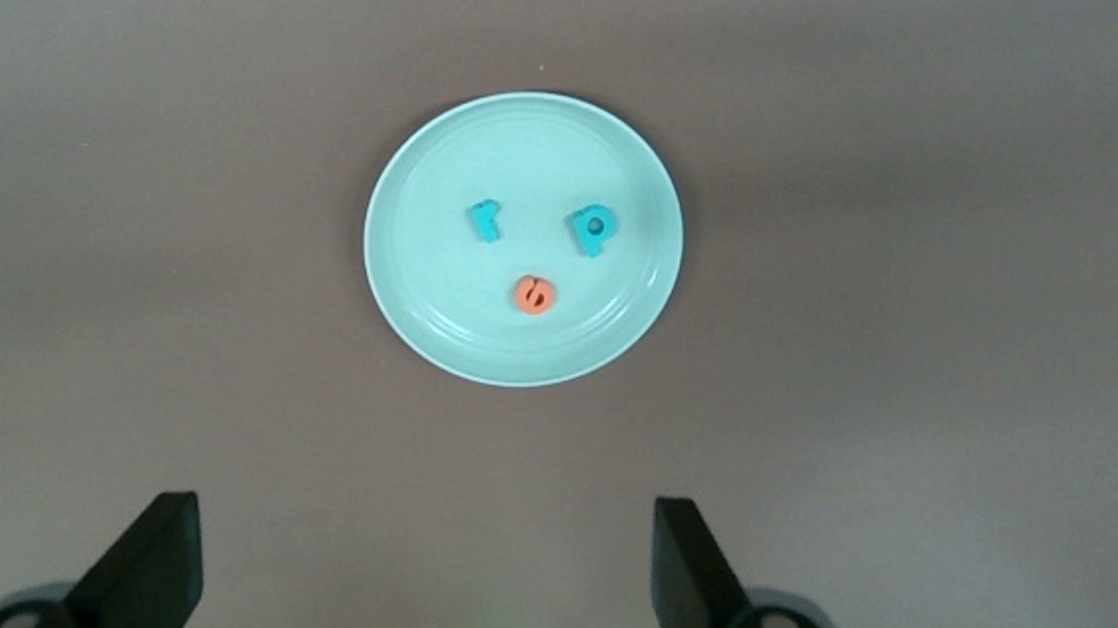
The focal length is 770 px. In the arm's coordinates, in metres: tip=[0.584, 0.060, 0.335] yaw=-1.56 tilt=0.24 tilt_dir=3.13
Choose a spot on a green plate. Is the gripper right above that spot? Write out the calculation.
Green plate: pixel (441, 333)
Spot straight below the gripper: (463, 143)
Error right in the image ~ -0.017 m
Error up in the image ~ -0.131 m
Image right, in the arm's axes = (cos(yaw), sin(yaw)) = (cos(-1.56), sin(-1.56)) = (0.011, -1.000)
Image up, in the arm's axes = (-sin(yaw), cos(yaw)) = (1.000, 0.011)
Move = error right * image right + error up * image up = -0.017 * (0.011, -1.000) + (-0.131) * (1.000, 0.011) = (-0.131, 0.016) m
Target = tip + move = (0.584, 0.060) + (-0.131, 0.016) = (0.453, 0.076) m
Length of the move = sqrt((-0.131)**2 + 0.016**2) = 0.132 m
Lined up (within 0.02 m)? 0.132 >= 0.02, so no
